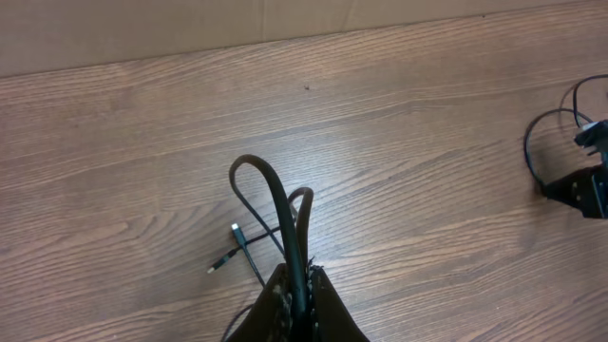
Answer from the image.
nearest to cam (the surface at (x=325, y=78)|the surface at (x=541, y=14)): The surface at (x=325, y=78).
